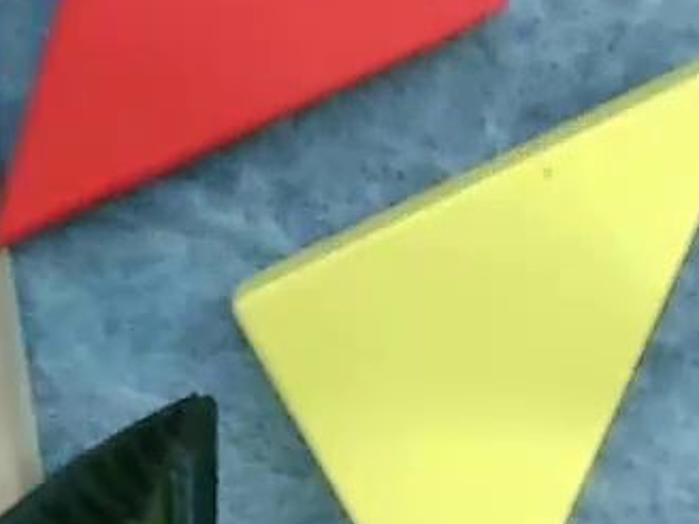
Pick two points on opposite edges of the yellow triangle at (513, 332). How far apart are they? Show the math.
Actual size ≈ 4.1 cm
Edge pixels: (315, 245), (627, 383)
Size in the image = sqrt((627 - 315)^2 + (383 - 245)^2) = 341 px
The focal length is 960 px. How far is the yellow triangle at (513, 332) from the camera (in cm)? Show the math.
Depth = focal length * actual size / size in the image = 960 * 4.1 / 341 = 11.5 cm
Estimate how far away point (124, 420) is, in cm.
13.3
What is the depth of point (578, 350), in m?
0.12
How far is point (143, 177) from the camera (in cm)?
11.5
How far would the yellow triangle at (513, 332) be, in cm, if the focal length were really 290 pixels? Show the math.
Depth = focal length * actual size / size in the image = 290 * 4.1 / 341 = 3.5 cm
